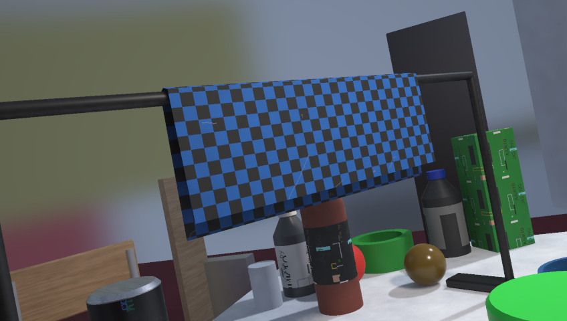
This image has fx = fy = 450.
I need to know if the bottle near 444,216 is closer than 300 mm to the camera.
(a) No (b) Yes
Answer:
(a) No
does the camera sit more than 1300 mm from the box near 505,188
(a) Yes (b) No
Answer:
(b) No
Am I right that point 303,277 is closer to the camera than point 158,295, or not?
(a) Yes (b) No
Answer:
(b) No
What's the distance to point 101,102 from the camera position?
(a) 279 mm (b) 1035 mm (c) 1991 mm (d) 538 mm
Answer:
(a) 279 mm
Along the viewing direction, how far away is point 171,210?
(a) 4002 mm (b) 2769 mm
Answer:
(b) 2769 mm
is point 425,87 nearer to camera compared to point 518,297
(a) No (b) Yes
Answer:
(a) No
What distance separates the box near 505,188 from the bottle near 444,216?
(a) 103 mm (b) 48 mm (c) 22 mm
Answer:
(a) 103 mm
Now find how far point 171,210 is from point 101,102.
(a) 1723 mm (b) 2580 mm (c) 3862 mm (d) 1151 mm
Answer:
(b) 2580 mm
